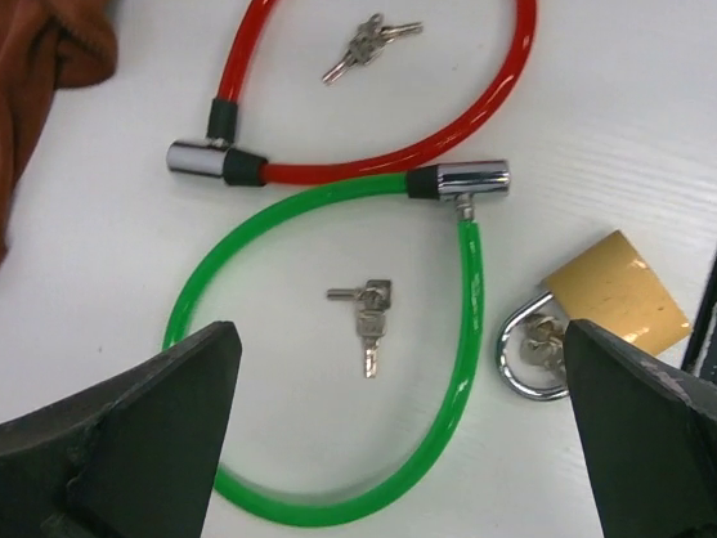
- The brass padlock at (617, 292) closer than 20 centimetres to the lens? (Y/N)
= N
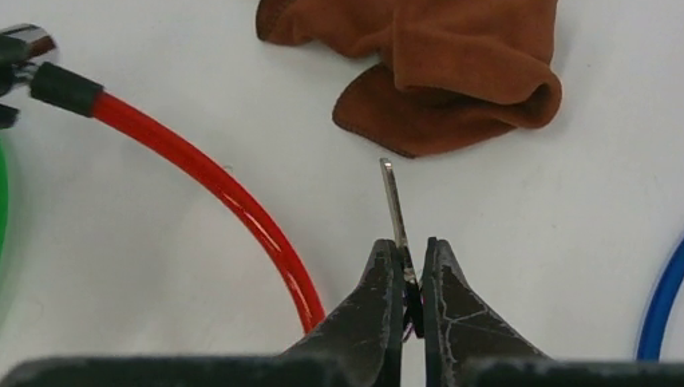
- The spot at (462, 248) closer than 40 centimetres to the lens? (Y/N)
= Y
